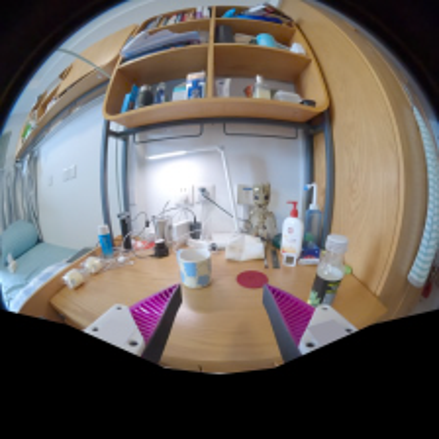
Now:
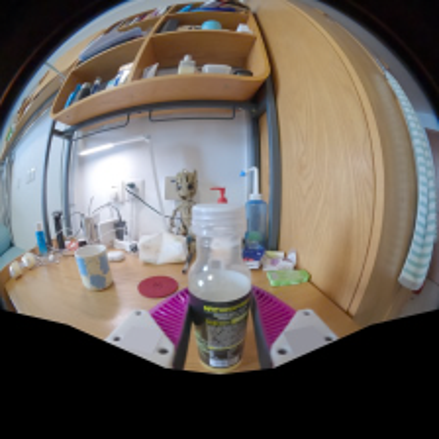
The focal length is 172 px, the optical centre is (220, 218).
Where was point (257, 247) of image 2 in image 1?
[315, 247]
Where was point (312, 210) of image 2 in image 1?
[357, 224]
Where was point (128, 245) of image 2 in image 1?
[207, 245]
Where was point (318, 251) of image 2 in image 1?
[359, 253]
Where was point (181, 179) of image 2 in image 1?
[259, 190]
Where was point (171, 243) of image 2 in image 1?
[253, 244]
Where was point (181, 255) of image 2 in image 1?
[261, 253]
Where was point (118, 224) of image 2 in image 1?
[194, 225]
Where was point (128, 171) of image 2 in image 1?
[197, 176]
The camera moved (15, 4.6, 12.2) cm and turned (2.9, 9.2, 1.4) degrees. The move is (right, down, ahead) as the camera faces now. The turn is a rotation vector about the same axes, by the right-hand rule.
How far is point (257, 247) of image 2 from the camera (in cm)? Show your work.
Match in image 1: (315, 247)
Lens distortion: too large to triangulate
Depth ≈ 47.1 cm
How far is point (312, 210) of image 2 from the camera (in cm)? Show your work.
Match in image 1: (357, 224)
Lens distortion: too large to triangulate
Depth ≈ 32.5 cm
